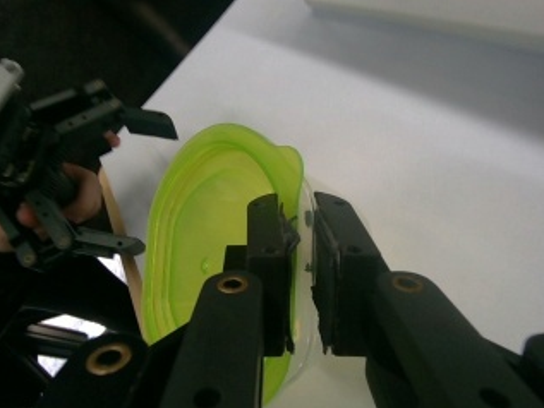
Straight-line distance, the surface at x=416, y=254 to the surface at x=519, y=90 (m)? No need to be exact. 0.10
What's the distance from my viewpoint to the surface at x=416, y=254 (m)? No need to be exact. 0.18
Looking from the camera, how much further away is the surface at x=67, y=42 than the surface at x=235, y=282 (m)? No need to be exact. 0.91
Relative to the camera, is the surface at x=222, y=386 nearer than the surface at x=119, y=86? yes
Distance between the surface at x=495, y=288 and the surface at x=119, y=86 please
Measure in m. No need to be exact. 1.17
